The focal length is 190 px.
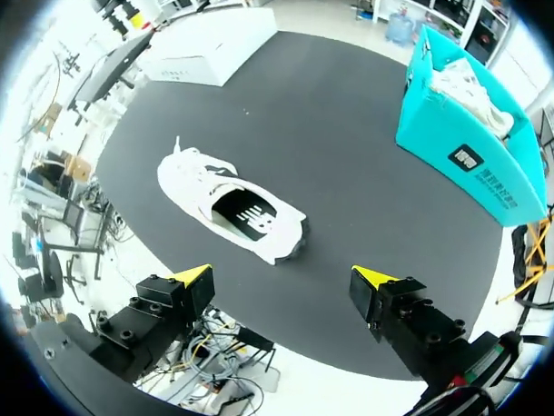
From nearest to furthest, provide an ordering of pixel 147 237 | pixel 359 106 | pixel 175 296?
pixel 175 296
pixel 359 106
pixel 147 237

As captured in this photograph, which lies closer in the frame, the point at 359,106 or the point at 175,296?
the point at 175,296

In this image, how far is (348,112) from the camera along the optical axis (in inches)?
12.69

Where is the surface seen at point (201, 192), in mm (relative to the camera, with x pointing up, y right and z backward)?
(19, -95, -228)

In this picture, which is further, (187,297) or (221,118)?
(221,118)

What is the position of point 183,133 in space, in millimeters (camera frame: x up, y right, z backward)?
(169, -216, -379)

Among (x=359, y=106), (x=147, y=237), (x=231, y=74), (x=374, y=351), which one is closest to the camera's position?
(x=374, y=351)

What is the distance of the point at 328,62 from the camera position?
0.36m

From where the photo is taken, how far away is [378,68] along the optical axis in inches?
13.10

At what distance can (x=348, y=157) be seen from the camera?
0.31 m

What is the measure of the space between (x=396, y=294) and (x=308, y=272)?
233mm

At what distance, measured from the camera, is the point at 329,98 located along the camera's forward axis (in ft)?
1.10

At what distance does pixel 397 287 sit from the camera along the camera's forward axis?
6.7 centimetres

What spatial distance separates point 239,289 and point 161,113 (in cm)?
48.5

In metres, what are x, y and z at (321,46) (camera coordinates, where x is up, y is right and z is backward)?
(0.432, 0.115, -0.371)

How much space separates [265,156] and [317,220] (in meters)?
0.14

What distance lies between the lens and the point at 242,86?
0.38m

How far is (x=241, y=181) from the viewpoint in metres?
0.23

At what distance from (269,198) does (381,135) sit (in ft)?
0.82

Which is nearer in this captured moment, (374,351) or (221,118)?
(374,351)

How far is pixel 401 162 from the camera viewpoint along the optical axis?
289 millimetres

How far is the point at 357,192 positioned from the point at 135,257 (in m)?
1.62

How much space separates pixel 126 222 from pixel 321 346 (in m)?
0.50
